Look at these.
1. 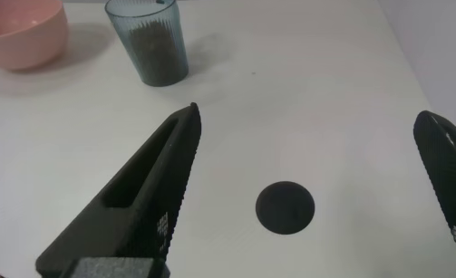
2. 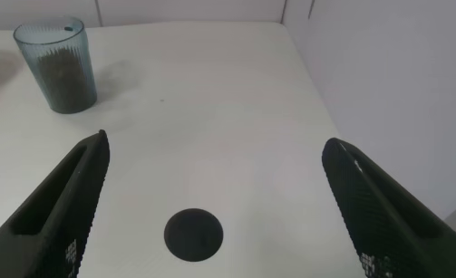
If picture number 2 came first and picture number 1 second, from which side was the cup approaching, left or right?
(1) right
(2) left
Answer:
2
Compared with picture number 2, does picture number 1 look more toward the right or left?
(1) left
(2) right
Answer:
1
